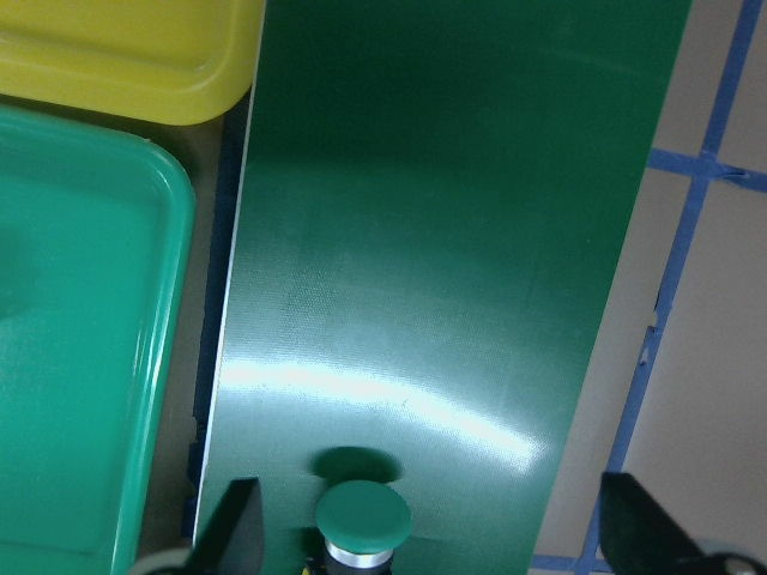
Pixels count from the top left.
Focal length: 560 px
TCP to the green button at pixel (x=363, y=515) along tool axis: 0.061 m
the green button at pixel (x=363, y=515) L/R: left
